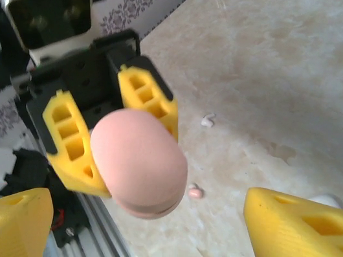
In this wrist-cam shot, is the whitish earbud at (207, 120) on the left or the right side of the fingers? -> Right, judging by the image.
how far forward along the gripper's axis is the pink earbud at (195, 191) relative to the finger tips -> 24 cm along the approach axis.
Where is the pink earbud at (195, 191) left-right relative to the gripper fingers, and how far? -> Roughly 8 cm to the right for the pink earbud at (195, 191).
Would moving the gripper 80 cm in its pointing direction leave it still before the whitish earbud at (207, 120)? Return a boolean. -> false
